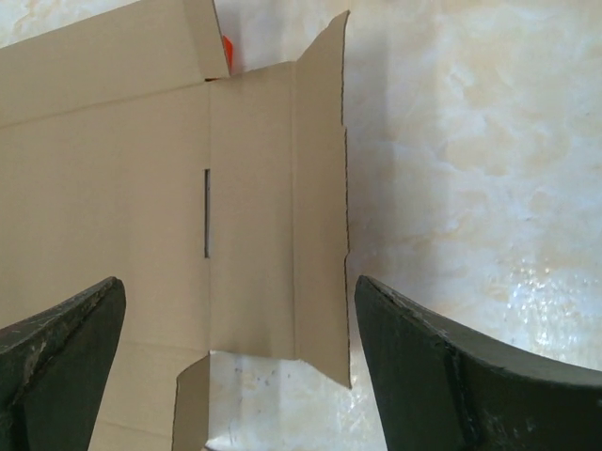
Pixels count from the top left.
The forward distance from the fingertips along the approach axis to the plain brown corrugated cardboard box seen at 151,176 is 144 mm.
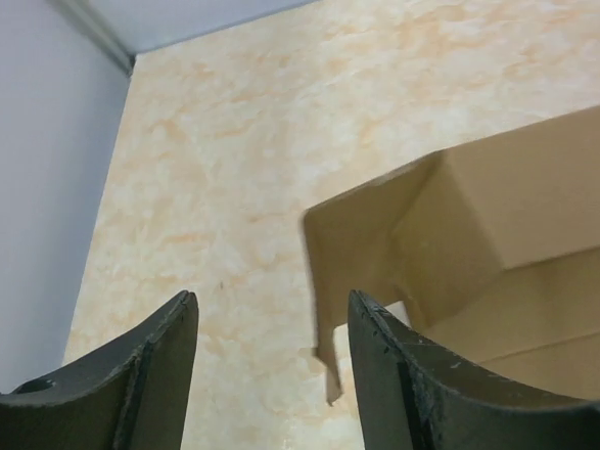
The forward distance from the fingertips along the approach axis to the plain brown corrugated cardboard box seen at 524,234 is 27 mm.
